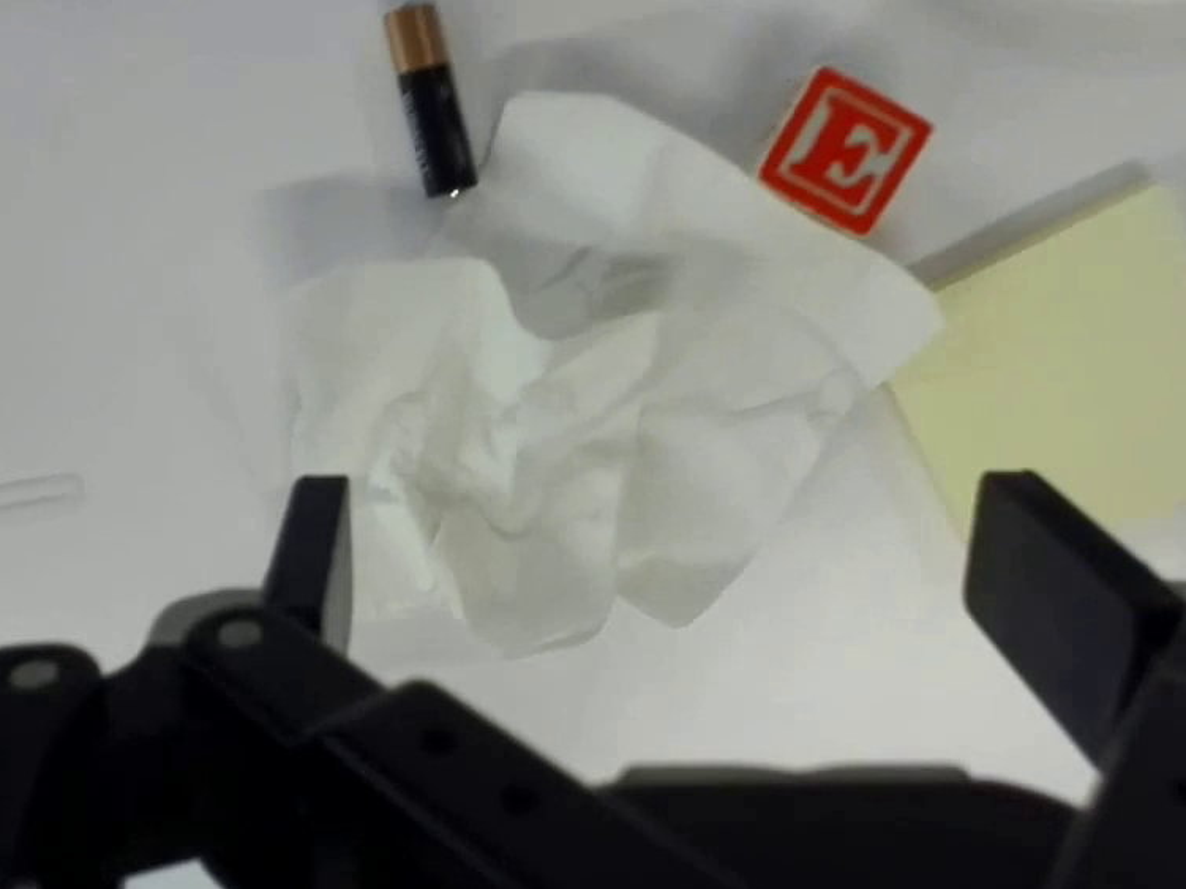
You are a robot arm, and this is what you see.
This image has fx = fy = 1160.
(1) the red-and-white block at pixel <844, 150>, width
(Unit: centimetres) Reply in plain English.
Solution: To grasp the red-and-white block at pixel <844, 150>, the gripper must open about 3.0 centimetres.
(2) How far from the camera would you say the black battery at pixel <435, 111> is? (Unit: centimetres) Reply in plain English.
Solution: The camera sees the black battery at pixel <435, 111> at a depth of 30.1 centimetres.
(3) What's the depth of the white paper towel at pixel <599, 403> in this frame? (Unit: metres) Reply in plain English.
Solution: Measured from the camera, the white paper towel at pixel <599, 403> is 0.306 metres away.
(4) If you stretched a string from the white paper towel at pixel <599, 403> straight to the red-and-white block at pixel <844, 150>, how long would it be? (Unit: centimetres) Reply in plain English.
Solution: Measured in 3D, the distance from the white paper towel at pixel <599, 403> to the red-and-white block at pixel <844, 150> is 8.8 centimetres.
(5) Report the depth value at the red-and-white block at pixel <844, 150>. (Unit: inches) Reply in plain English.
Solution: Looking through the camera, the red-and-white block at pixel <844, 150> is about 10.5 inches away.
